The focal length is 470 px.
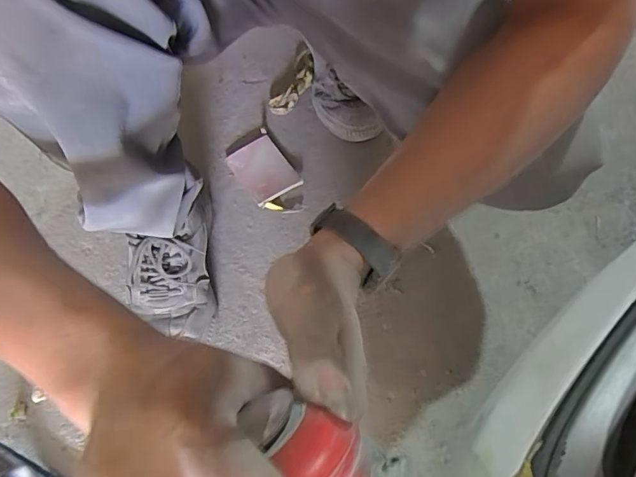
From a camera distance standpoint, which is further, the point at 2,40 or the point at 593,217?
the point at 593,217

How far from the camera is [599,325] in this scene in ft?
0.842

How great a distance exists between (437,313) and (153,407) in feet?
1.495

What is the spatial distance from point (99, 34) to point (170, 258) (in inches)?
12.31

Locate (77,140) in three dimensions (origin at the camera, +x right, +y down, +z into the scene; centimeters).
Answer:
(-15.3, -6.3, 28.8)

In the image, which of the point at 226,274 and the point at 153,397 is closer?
the point at 153,397

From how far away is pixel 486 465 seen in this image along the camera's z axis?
0.224 meters

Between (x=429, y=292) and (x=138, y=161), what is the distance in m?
0.385

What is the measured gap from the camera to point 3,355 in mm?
233

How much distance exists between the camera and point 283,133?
68.7 cm

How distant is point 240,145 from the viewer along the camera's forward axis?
0.682m

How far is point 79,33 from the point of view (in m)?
0.241

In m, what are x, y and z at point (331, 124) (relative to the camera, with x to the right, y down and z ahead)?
(0.019, -0.166, 0.683)

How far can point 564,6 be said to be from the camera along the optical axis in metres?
0.275

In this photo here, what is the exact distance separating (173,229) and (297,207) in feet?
0.739

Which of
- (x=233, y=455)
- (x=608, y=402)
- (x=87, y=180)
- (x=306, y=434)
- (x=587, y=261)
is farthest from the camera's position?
(x=587, y=261)

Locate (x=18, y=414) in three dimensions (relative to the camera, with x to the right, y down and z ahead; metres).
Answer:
(-0.354, 0.208, 0.532)

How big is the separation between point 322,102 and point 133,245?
33.7 cm

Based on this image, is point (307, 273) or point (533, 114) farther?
point (533, 114)

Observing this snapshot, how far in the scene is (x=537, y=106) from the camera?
283 millimetres

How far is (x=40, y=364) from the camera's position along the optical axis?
0.228 meters

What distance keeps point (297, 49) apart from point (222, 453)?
714mm

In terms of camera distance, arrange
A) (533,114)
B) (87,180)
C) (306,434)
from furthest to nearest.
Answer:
(87,180)
(533,114)
(306,434)
